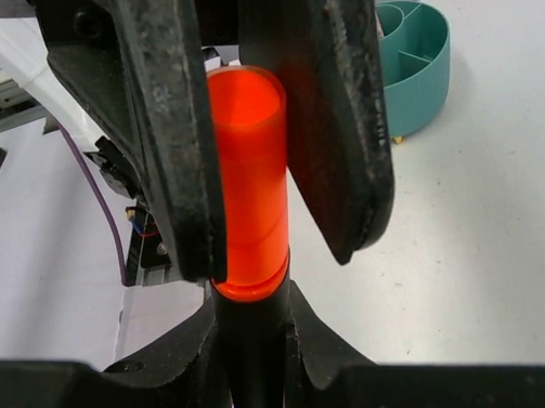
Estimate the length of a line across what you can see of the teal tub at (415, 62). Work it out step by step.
Real size ≈ 14.8 cm
Opposite edges: (412, 2), (422, 129)
Size in pixels = √((422 − 412)² + (129 − 2)²) = 127 px
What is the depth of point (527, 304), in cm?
36.7
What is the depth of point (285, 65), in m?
0.06
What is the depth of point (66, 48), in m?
0.10
